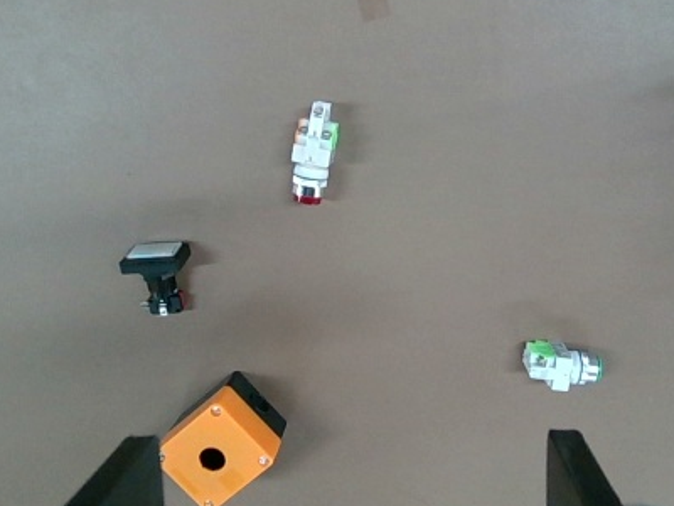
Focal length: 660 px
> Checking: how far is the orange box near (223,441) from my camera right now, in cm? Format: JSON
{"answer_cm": 55.2}
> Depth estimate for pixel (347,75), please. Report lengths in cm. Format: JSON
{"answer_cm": 52.7}
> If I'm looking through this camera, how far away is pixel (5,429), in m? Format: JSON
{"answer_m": 0.647}
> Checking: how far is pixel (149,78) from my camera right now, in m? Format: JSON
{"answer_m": 0.545}
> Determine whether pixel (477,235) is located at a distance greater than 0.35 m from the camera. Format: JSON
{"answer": true}
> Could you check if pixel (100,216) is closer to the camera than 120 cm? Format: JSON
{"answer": true}
